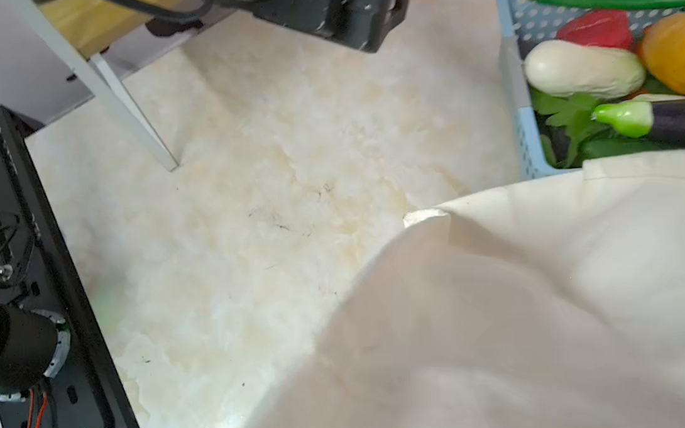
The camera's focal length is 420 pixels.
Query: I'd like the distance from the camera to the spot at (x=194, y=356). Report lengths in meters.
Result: roughly 0.406 m
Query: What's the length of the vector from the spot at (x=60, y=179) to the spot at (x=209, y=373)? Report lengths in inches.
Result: roughly 11.1 in
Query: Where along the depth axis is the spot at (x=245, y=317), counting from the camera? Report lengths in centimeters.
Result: roughly 40.9 cm
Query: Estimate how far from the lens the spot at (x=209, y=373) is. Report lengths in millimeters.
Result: roughly 397 mm
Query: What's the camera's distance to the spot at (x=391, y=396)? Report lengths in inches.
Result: roughly 6.6 in
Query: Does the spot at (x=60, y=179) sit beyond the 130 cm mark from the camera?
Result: no
